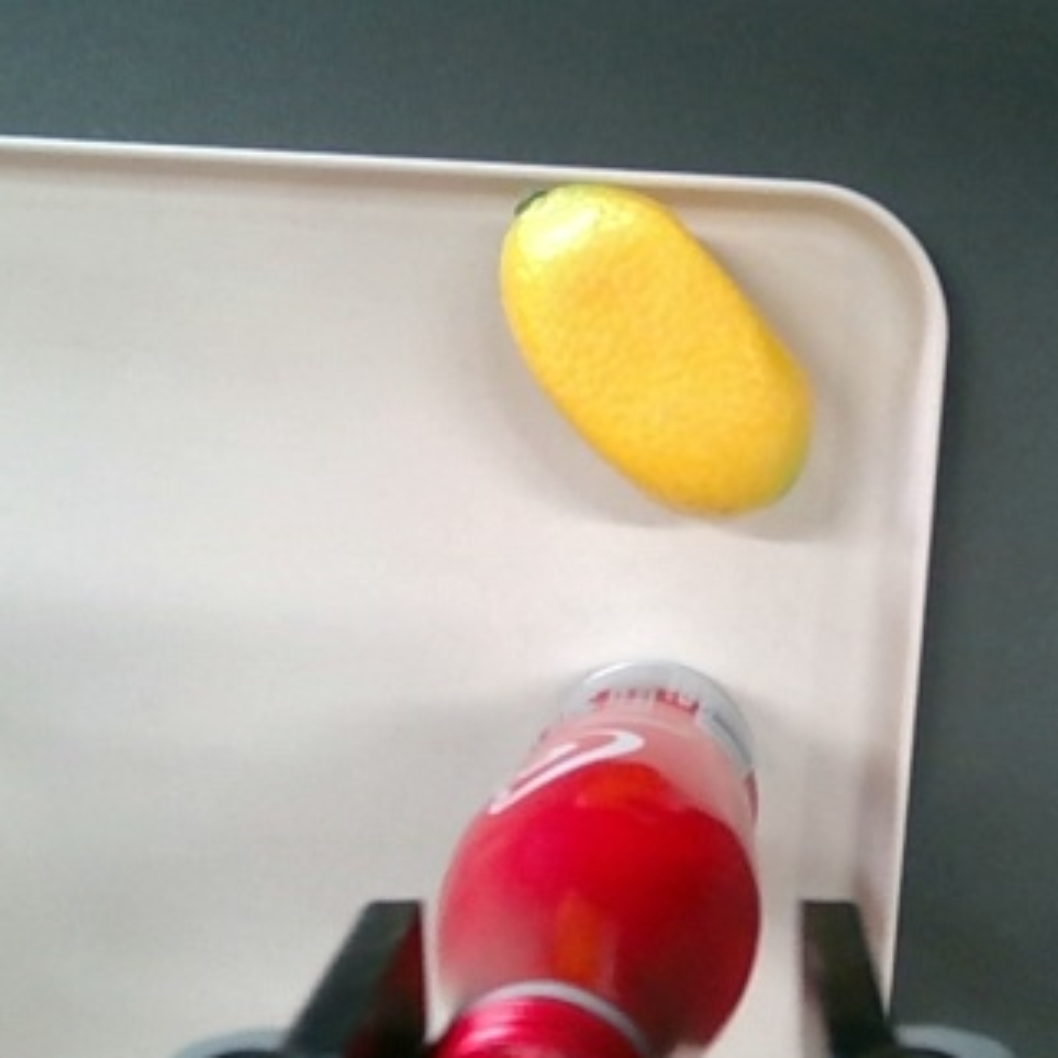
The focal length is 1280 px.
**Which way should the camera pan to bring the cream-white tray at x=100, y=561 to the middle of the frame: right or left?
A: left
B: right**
A

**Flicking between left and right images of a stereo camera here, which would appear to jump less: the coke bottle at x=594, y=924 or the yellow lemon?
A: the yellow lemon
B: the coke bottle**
A

